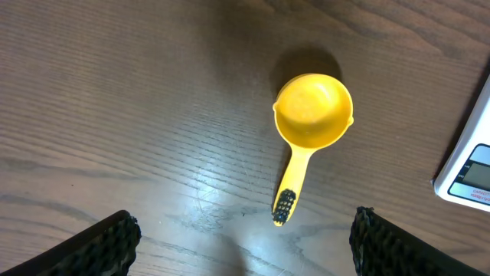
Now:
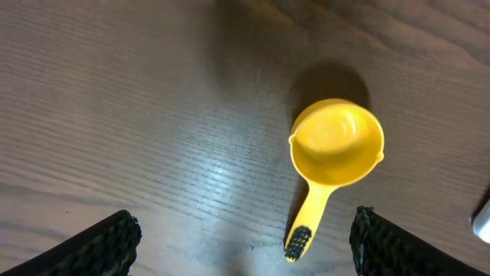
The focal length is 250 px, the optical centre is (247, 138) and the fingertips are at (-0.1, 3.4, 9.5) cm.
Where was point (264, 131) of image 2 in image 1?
[252, 105]
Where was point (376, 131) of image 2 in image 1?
[346, 99]
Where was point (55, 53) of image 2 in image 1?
[67, 37]
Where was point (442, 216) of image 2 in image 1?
[408, 179]
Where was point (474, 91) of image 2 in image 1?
[427, 68]
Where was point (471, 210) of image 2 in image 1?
[432, 173]
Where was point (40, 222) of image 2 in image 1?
[47, 196]
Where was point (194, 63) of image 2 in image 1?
[190, 45]
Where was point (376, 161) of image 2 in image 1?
[347, 125]
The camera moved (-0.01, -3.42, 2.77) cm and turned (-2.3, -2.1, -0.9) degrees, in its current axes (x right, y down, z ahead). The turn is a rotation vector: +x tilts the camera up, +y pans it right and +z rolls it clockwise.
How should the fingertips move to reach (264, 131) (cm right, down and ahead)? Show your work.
In image 1: (252, 105)
Lens distortion: small
With the camera's turn undone = (252, 105) rotated by (2.3, 2.1, 0.9) degrees = (262, 95)
Parallax in y = 95 - 131 = -36 px
Pixels from centre = 95 - 138 = -43 px
Depth = (focal length · move down - pixels from centre · move ahead) / parallax = (250 · (-3.42) - (-43) · 2.77) / (-36) = (-855 - (-119.11)) / (-36) = -735.89 / (-36) = 20.4 cm
Right of the camera = (x - centre x) · depth / focal length = (264 - 247) · 20.4 / 250 = 1.4 cm
Down from the camera = (y - centre y) · depth / focal length = (131 - 138) · 20.4 / 250 = -0.6 cm
From the fingertips = (right, down, depth) - fingertips = (1.4, -0.6, 20.4) - (-0.1, 3.4, 9.5) = (1.5, -4.0, 10.9) cm
Between the fingers? no
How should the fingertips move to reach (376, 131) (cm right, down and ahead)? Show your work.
In image 1: (346, 99)
Lens distortion: small
With the camera's turn undone = (346, 99) rotated by (2.3, 2.1, 0.9) degrees = (358, 90)
Parallax in y = 90 - 131 = -41 px
Pixels from centre = 90 - 138 = -48 px
Depth = (focal length · move down - pixels from centre · move ahead) / parallax = (250 · (-3.42) - (-48) · 2.77) / (-41) = (-855 - (-132.96)) / (-41) = -722.04 / (-41) = 17.6 cm
Right of the camera = (x - centre x) · depth / focal length = (376 - 247) · 17.6 / 250 = 9.1 cm
Down from the camera = (y - centre y) · depth / focal length = (131 - 138) · 17.6 / 250 = -0.5 cm
From the fingertips = (right, down, depth) - fingertips = (9.1, -0.5, 17.6) - (-0.1, 3.4, 9.5) = (9.2, -3.9, 8.1) cm
Between the fingers? no
